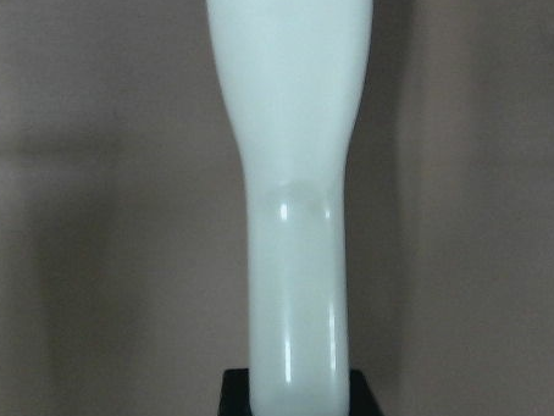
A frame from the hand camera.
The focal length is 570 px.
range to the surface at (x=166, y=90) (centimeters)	19.8
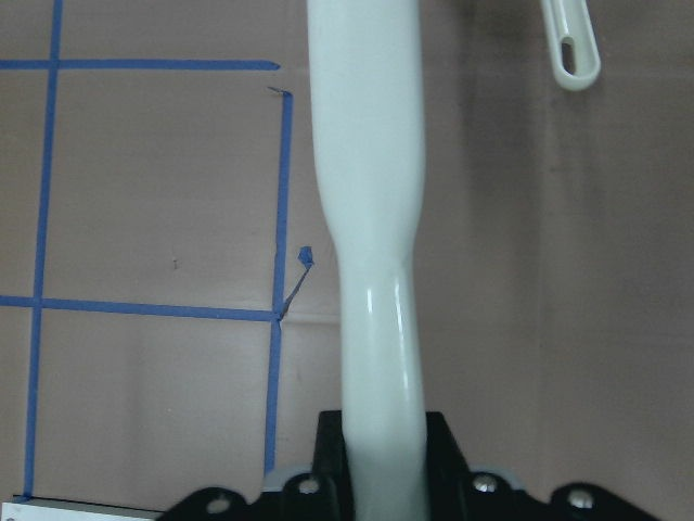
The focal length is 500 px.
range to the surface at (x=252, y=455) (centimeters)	46.9
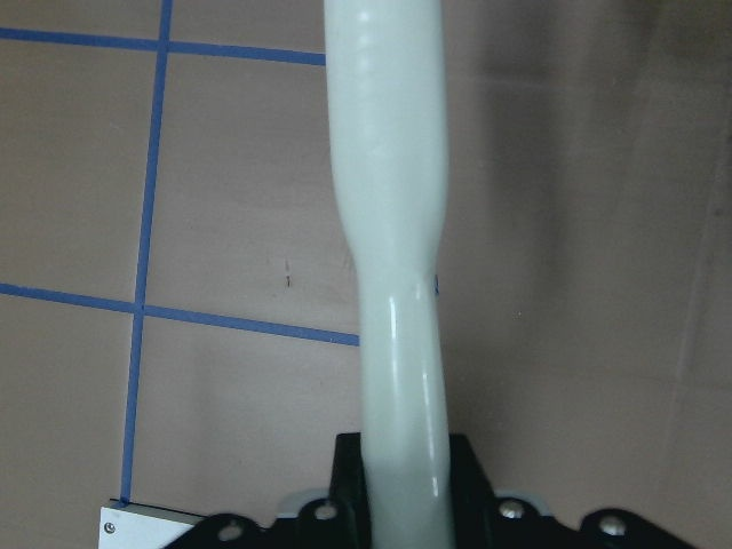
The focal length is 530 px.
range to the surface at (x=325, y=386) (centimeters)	48.0
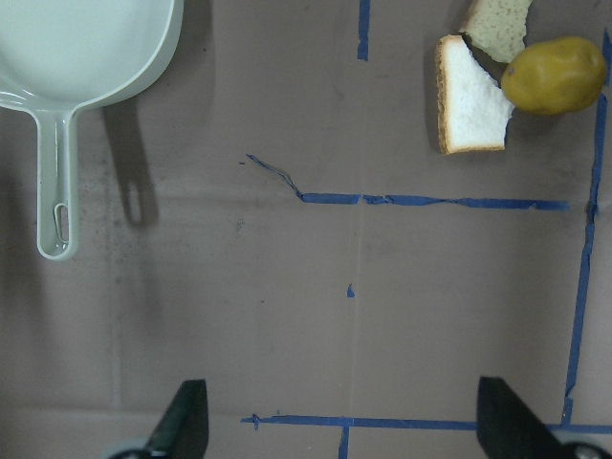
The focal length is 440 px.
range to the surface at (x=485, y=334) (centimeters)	46.6
